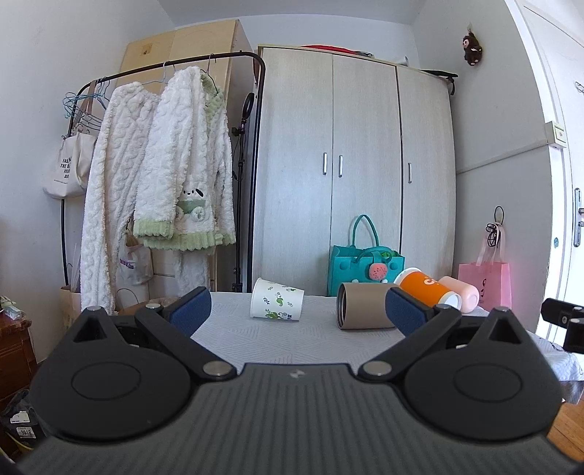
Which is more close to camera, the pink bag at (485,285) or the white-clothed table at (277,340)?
That's the white-clothed table.
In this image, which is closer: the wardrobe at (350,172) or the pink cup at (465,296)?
The pink cup, I think.
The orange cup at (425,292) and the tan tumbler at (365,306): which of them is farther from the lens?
The orange cup is more distant.
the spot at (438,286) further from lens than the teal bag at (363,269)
no
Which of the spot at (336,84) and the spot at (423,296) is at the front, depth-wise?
Should be the spot at (423,296).
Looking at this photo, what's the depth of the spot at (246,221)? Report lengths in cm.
125.7 cm, roughly.
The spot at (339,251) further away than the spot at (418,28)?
no
